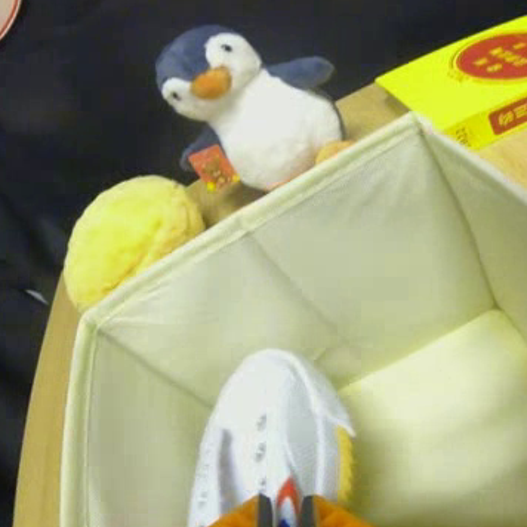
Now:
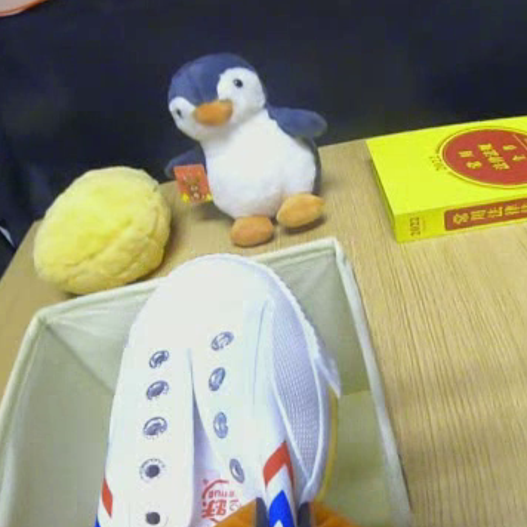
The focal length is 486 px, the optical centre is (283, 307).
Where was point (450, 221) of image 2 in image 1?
[497, 123]
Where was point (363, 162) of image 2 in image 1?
[382, 100]
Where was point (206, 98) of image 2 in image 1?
[199, 70]
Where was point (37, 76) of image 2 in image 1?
[17, 120]
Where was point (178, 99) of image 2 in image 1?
[169, 82]
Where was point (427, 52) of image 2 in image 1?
out of view
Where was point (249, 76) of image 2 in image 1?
[235, 39]
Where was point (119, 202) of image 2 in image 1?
[141, 206]
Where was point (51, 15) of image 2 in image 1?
[9, 55]
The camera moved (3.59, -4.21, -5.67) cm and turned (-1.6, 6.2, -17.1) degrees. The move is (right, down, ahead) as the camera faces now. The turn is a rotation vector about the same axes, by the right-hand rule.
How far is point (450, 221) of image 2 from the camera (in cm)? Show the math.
Match in image 1: (497, 123)
Lens distortion: too large to triangulate
Estimated depth ≈ 45.5 cm
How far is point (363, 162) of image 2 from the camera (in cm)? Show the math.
Match in image 1: (382, 100)
Lens distortion: too large to triangulate
Estimated depth ≈ 61.0 cm
